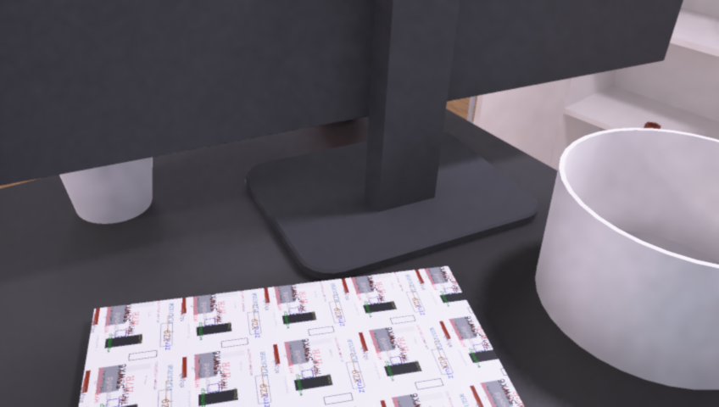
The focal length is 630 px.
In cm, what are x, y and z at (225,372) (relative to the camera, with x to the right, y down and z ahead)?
(-7.9, 10.0, 37.2)

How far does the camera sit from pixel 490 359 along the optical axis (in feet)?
1.278

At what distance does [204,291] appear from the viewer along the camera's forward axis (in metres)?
0.445

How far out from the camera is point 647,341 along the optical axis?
0.379 metres

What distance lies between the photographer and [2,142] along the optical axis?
380 millimetres

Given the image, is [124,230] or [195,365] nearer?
[195,365]

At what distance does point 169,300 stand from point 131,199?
0.119 meters

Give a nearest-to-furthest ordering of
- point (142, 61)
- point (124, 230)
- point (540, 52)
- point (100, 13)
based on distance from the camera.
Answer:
point (100, 13) < point (142, 61) < point (124, 230) < point (540, 52)

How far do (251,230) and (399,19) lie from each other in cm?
20.1

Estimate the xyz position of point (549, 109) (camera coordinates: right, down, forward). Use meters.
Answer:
(0.471, -0.232, 1.562)

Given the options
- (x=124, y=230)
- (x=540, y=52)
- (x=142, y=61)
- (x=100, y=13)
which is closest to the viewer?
(x=100, y=13)

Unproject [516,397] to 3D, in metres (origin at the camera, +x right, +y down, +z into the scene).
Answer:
(0.091, 0.112, 0.366)

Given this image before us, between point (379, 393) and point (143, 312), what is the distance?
164mm

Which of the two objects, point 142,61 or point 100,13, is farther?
point 142,61

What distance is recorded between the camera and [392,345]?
1.298 feet

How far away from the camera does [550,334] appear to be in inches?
16.66

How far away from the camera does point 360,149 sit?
0.606 metres

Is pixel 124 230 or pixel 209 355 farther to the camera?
pixel 124 230

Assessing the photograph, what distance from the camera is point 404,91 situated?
0.466 m

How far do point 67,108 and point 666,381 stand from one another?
1.330ft

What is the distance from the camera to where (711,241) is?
1.610 ft

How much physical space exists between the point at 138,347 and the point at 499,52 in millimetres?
359

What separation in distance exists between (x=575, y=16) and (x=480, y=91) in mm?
106
